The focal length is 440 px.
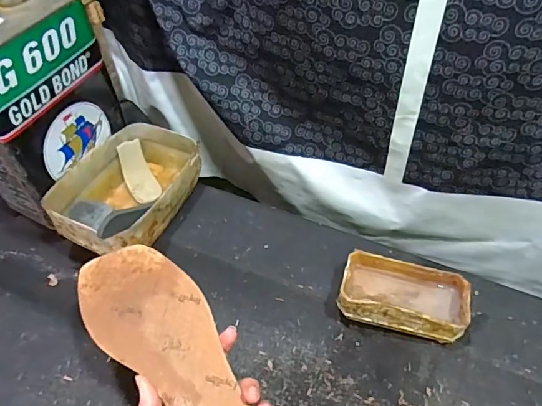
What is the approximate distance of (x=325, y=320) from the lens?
48.6cm

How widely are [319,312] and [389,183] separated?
0.919 ft

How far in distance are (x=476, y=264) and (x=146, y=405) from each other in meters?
0.619

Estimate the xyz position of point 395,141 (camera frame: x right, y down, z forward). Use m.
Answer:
(0.177, -0.088, 0.627)

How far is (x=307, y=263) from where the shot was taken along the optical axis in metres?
0.518

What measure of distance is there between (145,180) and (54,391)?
275 millimetres

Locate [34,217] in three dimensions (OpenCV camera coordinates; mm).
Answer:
(-302, 19, 565)

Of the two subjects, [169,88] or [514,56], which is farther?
[169,88]

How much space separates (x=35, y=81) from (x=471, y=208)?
603mm

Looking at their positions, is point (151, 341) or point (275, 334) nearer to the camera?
point (151, 341)

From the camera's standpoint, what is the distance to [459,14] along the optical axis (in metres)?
0.484

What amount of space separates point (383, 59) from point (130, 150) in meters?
0.351

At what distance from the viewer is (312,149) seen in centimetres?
70.8

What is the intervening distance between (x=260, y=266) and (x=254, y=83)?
1.002 feet

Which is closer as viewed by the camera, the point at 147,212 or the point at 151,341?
the point at 151,341

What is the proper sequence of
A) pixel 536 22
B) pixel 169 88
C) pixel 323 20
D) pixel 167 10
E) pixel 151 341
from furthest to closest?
1. pixel 169 88
2. pixel 167 10
3. pixel 323 20
4. pixel 536 22
5. pixel 151 341

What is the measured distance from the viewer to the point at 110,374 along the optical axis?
0.435 meters

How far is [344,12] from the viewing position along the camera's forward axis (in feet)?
1.725

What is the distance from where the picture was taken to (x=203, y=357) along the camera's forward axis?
0.347 m

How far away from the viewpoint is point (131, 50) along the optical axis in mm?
752

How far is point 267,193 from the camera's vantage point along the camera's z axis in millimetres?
954

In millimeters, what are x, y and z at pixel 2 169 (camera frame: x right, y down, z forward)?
(-308, -39, 505)

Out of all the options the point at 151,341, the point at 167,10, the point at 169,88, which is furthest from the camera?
the point at 169,88
